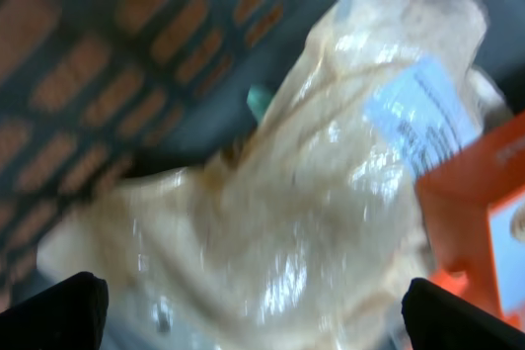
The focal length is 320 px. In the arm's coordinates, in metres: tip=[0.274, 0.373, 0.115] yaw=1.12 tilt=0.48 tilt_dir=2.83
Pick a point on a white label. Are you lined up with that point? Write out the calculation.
White label: pixel (416, 114)
Going straight down, the gripper lands at: (257, 261)
Offset right in the image ~ 0.060 m
Offset up in the image ~ 0.060 m
Image right, in the arm's axes = (cos(yaw), sin(yaw)) = (cos(1.12), sin(1.12)) = (0.436, 0.900)
Image up, in the arm's axes = (-sin(yaw), cos(yaw)) = (-0.900, 0.436)
Move = offset right * image right + offset up * image up = 0.060 * (0.436, 0.900) + 0.060 * (-0.900, 0.436) = (-0.028, 0.080) m
Goal = tip + move = (0.274, 0.373) + (-0.028, 0.080) = (0.246, 0.453) m
Distance to move = sqrt((-0.028)**2 + 0.080**2) = 0.085 m
Lined up (within 0.02 m)? 0.085 >= 0.02, so no
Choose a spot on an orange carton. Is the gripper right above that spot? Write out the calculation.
Orange carton: pixel (493, 194)
Going straight down, the gripper lands at: (257, 261)
Offset right in the image ~ 0.076 m
Offset up in the image ~ 0.030 m
Image right, in the arm's axes = (cos(yaw), sin(yaw)) = (cos(1.12), sin(1.12)) = (0.436, 0.900)
Image up, in the arm's axes = (-sin(yaw), cos(yaw)) = (-0.900, 0.436)
Move = offset right * image right + offset up * image up = 0.076 * (0.436, 0.900) + 0.030 * (-0.900, 0.436) = (0.006, 0.081) m
Goal = tip + move = (0.274, 0.373) + (0.006, 0.081) = (0.280, 0.454) m
Distance to move = sqrt(0.006**2 + 0.081**2) = 0.081 m
Lined up (within 0.02 m)? 0.081 >= 0.02, so no
